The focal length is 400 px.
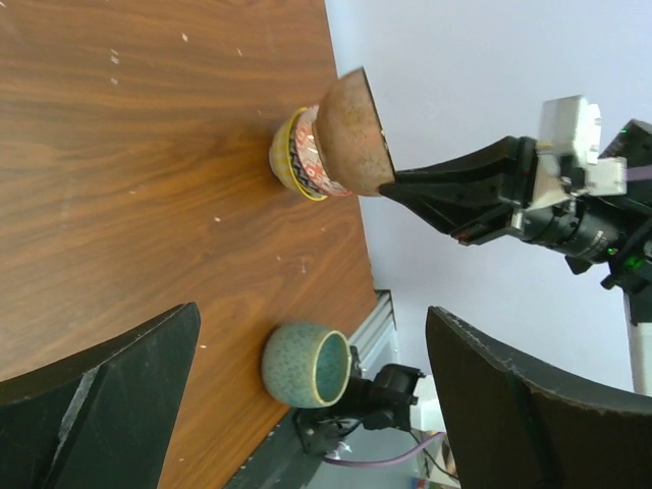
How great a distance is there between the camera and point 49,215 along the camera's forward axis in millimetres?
298

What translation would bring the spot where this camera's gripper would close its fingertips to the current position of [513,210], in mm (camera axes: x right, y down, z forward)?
(148, -53, 156)

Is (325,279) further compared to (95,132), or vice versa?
(325,279)

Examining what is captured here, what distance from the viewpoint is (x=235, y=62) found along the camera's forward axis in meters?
0.481

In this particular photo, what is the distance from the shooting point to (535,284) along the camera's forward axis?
732mm

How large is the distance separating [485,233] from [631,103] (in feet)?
1.446

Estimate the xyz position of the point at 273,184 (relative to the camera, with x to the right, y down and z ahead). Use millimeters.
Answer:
(-80, -85, 539)

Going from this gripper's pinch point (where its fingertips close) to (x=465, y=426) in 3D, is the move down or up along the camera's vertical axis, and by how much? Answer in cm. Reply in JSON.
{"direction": "down", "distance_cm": 2.4}

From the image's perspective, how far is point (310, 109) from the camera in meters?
0.486

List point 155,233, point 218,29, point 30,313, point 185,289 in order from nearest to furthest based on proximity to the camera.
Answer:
point 30,313
point 155,233
point 185,289
point 218,29

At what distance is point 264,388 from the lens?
0.511 m

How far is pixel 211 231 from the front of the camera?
441 millimetres

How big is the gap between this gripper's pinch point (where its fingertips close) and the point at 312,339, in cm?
34.0

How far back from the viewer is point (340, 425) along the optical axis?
2.031ft

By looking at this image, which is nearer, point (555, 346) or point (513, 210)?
point (513, 210)

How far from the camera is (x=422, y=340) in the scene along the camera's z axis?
2.898ft

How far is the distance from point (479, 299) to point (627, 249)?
468mm

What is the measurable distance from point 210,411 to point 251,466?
0.348ft

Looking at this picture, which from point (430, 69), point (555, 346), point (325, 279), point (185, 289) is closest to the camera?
point (185, 289)

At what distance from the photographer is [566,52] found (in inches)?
23.65

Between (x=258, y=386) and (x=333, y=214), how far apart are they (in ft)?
1.016

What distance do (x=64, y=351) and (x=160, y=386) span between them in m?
0.252

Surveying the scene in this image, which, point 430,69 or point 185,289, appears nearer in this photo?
point 185,289

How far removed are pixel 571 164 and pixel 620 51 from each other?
47.9 centimetres

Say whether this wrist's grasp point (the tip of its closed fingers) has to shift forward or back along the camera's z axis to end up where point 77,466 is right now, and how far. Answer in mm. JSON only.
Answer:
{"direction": "back", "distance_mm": 72}

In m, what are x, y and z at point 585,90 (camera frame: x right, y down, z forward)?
(0.390, -0.243, 0.605)

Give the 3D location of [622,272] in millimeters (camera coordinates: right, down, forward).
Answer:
(244, 21, 330)
